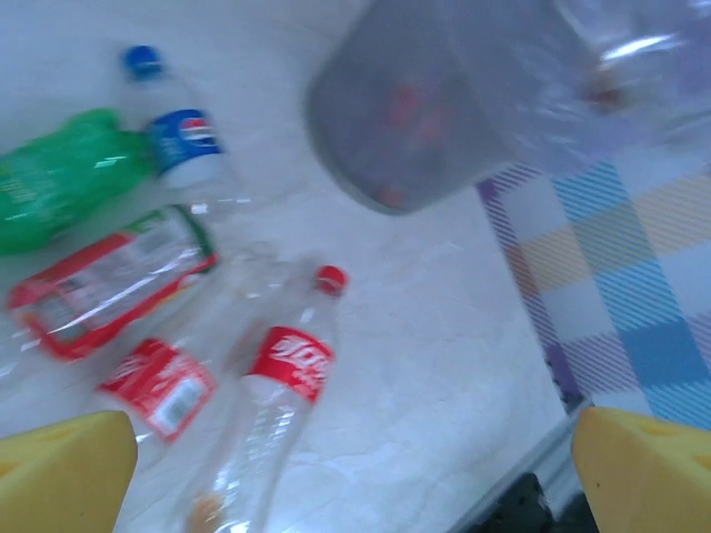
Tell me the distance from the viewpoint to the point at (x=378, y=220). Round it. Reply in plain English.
Judging by eye, the point at (x=378, y=220) is 52 cm from the camera.
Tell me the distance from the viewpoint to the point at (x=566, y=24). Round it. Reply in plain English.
Judging by eye, the point at (x=566, y=24) is 27 cm from the camera.
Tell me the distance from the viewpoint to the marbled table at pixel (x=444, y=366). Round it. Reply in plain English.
Judging by eye, the marbled table at pixel (x=444, y=366) is 51 cm from the camera.
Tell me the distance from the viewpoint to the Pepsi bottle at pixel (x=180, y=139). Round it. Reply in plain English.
Judging by eye, the Pepsi bottle at pixel (x=180, y=139) is 34 cm from the camera.
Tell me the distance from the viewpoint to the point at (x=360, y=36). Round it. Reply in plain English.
Judging by eye, the point at (x=360, y=36) is 43 cm from the camera.
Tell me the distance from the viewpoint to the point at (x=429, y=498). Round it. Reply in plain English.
Judging by eye, the point at (x=429, y=498) is 44 cm from the camera.
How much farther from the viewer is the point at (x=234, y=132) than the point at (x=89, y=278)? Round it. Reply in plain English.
With the point at (x=89, y=278) set to zero depth, the point at (x=234, y=132) sits at 18 cm.
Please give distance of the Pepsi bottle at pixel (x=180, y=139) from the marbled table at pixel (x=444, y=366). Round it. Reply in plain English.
Measured in 3D, the distance from the Pepsi bottle at pixel (x=180, y=139) to the marbled table at pixel (x=444, y=366) is 37 cm.
